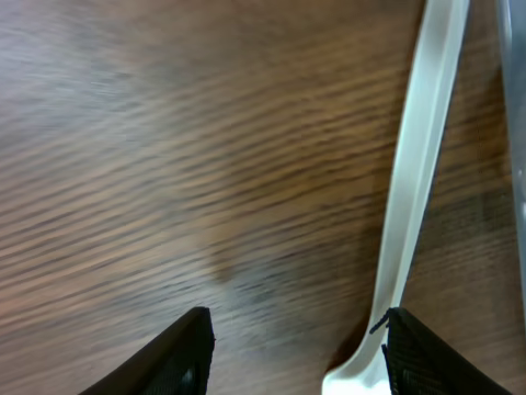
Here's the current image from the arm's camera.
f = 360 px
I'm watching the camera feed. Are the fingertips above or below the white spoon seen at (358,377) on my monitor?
Above.
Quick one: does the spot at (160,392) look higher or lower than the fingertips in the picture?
Lower.
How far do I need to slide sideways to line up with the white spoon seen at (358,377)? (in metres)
Right 0.021 m.
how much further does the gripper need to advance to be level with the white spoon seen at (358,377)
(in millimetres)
~11 mm.
